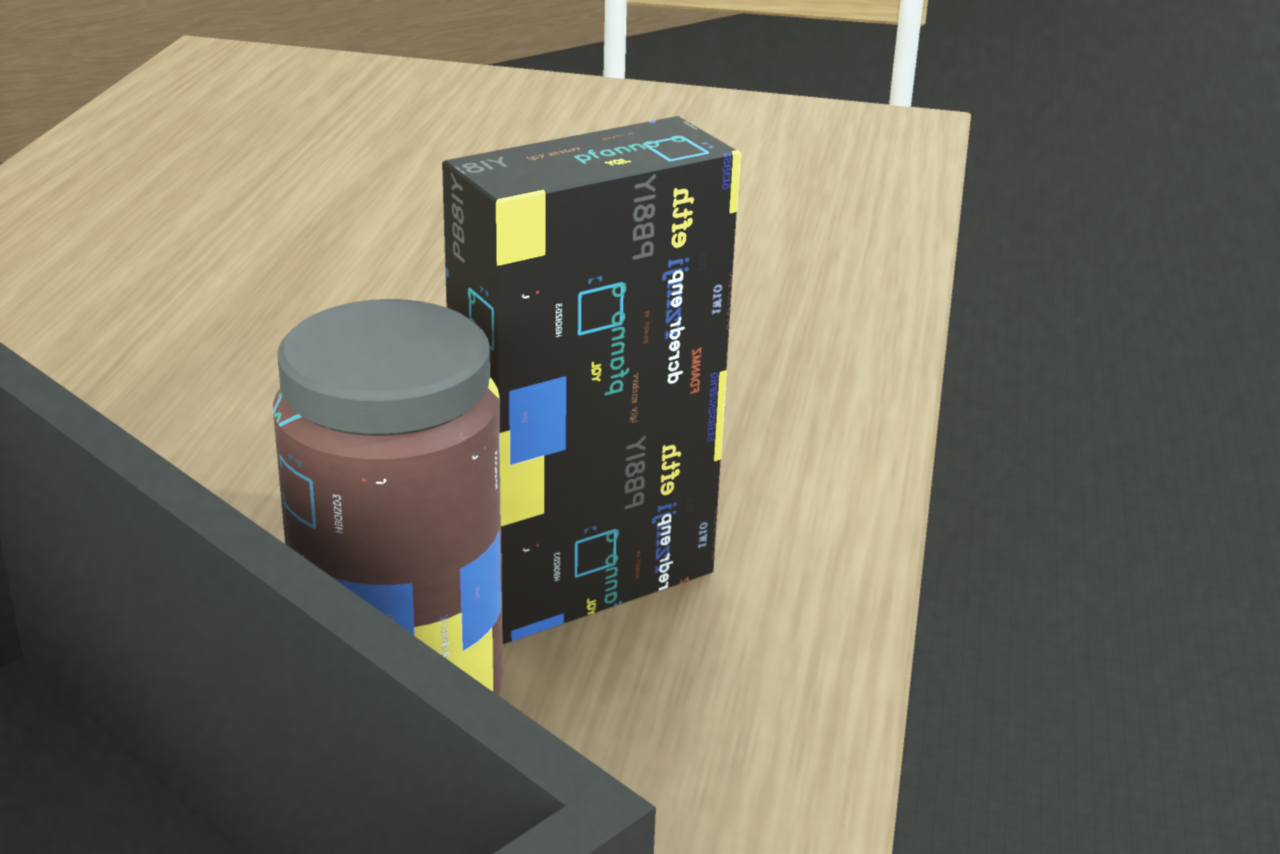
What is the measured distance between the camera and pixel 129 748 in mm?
548

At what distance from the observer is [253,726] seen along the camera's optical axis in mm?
473

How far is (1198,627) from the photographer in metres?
2.161

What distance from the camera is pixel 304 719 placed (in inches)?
17.64

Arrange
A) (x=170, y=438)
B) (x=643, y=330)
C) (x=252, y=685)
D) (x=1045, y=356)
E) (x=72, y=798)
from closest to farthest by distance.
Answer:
(x=252, y=685), (x=72, y=798), (x=643, y=330), (x=170, y=438), (x=1045, y=356)

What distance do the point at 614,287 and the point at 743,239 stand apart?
1.199 feet

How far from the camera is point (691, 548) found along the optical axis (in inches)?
25.14

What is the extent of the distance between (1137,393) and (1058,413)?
15.6 centimetres

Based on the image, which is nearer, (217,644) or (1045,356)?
(217,644)

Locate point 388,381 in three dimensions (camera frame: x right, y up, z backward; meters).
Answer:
(-0.073, 0.013, -0.496)

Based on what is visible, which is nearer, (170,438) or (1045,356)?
(170,438)

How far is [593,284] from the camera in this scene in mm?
557

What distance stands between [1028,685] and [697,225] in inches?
62.73

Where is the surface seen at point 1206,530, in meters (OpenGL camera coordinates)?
(0.781, -0.143, -2.353)

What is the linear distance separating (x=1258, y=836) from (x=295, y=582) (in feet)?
5.397

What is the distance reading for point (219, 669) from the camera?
18.73 inches

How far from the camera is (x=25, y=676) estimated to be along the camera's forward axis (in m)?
0.582

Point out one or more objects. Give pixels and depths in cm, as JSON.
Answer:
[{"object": "box", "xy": [600, 355], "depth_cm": 57.2}]
